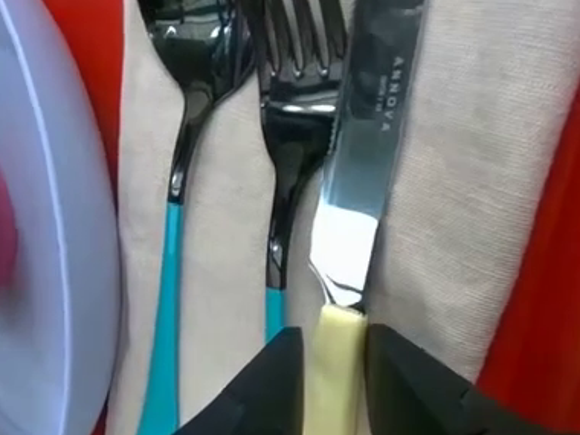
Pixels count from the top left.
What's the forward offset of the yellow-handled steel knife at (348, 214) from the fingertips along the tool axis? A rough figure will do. 1 cm more.
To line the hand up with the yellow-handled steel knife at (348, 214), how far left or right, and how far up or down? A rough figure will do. Jog 0 cm to the right and 3 cm up.
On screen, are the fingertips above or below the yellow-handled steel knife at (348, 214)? In the image, the fingertips are below the yellow-handled steel knife at (348, 214).
